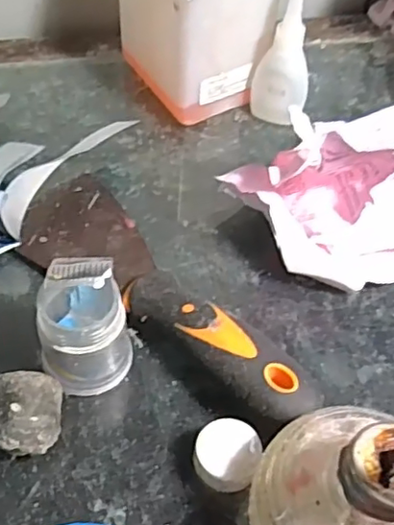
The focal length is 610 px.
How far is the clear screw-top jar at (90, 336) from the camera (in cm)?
27.8
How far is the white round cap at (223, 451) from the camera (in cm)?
26.7
